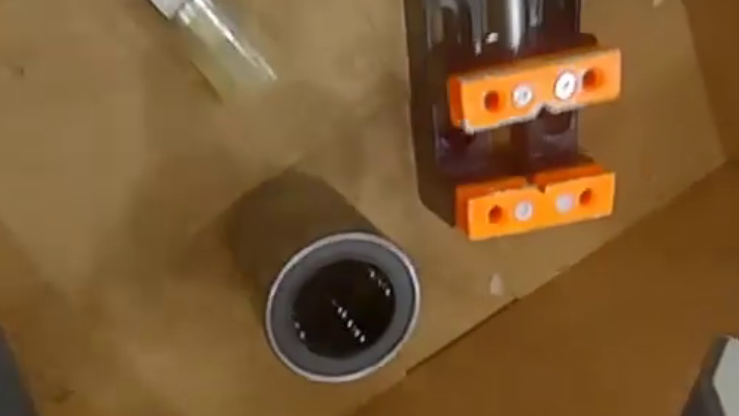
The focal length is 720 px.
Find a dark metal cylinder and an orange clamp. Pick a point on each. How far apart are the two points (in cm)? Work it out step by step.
Dark metal cylinder: at (337, 284), depth ≈ 23.5 cm
Orange clamp: at (562, 81), depth ≈ 23.1 cm
Gap across the image ≈ 9.8 cm
Depth gap = 23.5 - 23.1 = 0.4 cm
Distance = √(gap across the image² + depth gap²) = √(9.8² + 0.4²) = 9.8 cm
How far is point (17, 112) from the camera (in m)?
0.236
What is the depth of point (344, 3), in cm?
24.9
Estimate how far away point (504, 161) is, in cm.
27.5
